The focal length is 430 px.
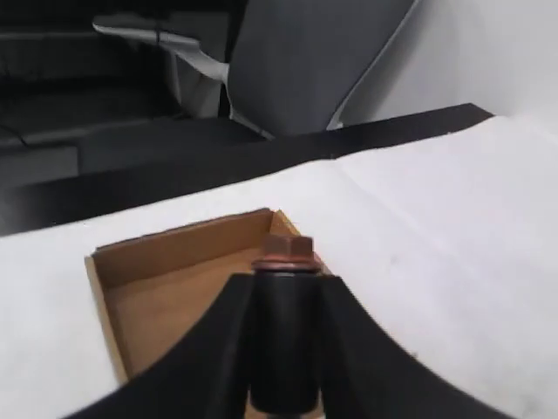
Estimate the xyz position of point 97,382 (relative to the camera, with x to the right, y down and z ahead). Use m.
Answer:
(-0.112, 0.118, 0.268)

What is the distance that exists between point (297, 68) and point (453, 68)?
31.6 centimetres

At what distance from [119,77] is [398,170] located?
1.817m

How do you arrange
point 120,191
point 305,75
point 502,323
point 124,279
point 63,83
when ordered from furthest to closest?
point 63,83 > point 305,75 > point 120,191 > point 502,323 > point 124,279

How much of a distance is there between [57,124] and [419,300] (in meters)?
1.779

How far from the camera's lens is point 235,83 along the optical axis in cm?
113.2

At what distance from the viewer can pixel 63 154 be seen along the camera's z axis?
162.4cm

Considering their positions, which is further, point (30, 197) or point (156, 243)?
point (30, 197)

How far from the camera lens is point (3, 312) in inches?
11.61

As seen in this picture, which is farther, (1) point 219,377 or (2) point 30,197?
(2) point 30,197

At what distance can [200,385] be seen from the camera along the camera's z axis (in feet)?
0.218

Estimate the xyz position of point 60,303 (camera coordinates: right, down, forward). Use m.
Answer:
(-0.155, 0.080, 0.308)

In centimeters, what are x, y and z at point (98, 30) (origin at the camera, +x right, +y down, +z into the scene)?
(-41.8, -36.9, 100.3)

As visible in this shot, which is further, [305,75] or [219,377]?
[305,75]

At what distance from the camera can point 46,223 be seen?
14.60 inches

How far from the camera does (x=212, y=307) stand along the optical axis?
0.095m

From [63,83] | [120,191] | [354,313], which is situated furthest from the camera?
[63,83]

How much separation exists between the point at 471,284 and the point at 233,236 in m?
0.221

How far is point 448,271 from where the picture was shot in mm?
404

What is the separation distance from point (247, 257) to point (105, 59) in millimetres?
2097

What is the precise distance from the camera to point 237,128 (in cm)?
117.0

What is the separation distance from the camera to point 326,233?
418 millimetres

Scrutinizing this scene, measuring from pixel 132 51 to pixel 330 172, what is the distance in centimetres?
208.6
